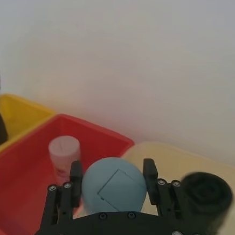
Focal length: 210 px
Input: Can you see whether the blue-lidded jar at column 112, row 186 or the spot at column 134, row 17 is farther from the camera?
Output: the spot at column 134, row 17
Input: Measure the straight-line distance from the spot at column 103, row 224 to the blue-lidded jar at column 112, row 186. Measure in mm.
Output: 46 mm
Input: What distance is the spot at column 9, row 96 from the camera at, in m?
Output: 0.498 m
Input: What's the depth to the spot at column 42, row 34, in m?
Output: 0.453 m
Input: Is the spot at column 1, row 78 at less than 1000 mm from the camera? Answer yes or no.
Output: yes
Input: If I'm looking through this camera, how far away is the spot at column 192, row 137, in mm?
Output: 392 mm
